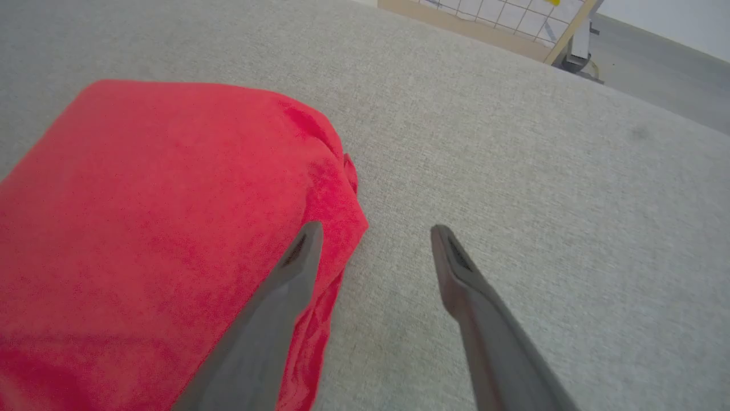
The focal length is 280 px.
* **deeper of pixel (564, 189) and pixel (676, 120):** pixel (676, 120)
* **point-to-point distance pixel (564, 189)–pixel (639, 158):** 8 centimetres
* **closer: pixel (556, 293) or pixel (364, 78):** pixel (556, 293)
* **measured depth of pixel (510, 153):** 20 centimetres
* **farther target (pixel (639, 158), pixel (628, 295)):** pixel (639, 158)
